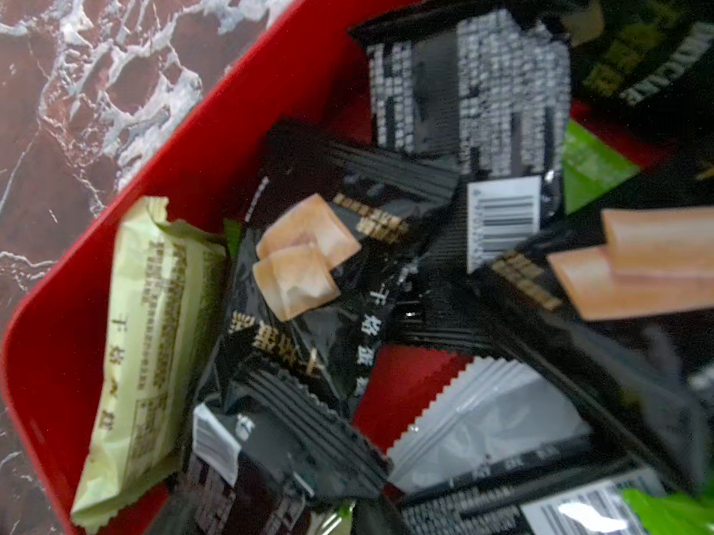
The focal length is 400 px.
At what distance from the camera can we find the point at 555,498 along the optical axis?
0.099 meters

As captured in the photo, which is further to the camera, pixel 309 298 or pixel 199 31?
pixel 199 31

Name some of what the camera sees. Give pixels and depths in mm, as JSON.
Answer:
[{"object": "crinkly black packet", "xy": [260, 472], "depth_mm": 89}, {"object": "red tray", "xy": [248, 100], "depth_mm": 96}]

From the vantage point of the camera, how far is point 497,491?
0.103m

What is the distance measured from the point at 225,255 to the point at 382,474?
0.073m

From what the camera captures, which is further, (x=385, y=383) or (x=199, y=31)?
(x=199, y=31)

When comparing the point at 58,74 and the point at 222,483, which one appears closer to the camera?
the point at 222,483

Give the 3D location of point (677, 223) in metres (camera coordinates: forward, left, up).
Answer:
(0.088, -0.057, 0.007)

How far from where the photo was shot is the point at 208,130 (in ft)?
0.304

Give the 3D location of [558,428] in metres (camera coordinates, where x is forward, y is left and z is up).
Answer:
(0.117, -0.050, -0.040)

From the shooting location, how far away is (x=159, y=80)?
15.4 cm

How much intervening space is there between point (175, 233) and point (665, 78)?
0.389ft

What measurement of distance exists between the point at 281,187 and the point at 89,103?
0.390 ft

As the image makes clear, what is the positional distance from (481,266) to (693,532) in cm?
5.9

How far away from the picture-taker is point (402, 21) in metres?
0.102

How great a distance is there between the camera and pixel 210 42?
0.500ft

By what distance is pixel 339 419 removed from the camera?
9.4 centimetres

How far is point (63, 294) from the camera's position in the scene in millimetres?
97
